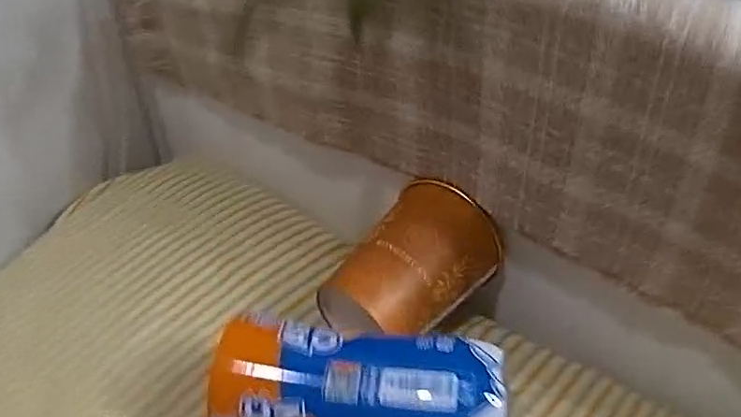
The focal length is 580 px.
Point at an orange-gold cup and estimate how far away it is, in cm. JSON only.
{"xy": [437, 243], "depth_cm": 29.4}
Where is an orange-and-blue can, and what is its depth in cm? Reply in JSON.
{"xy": [405, 408], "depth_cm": 22.3}
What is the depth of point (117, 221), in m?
0.40
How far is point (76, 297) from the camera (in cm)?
34.7
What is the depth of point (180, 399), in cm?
29.4
